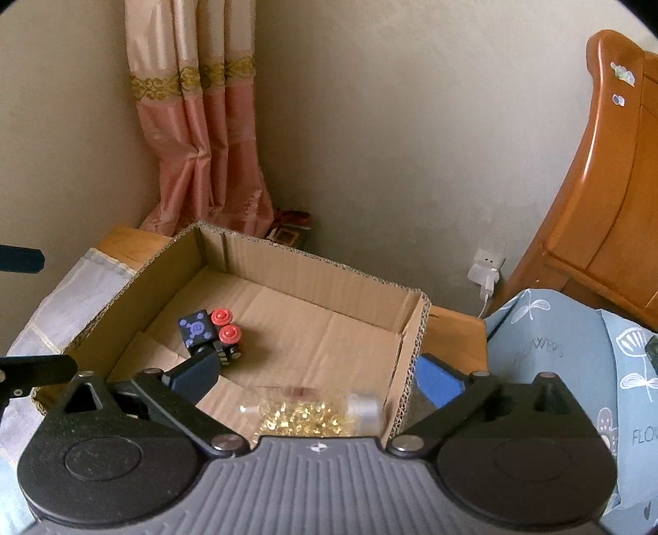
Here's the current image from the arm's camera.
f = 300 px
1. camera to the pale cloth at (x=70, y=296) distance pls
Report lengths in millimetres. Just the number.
303
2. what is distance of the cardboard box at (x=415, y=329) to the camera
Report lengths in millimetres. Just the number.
244
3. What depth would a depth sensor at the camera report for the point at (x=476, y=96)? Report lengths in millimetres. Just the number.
518
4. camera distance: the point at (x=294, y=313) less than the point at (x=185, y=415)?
no
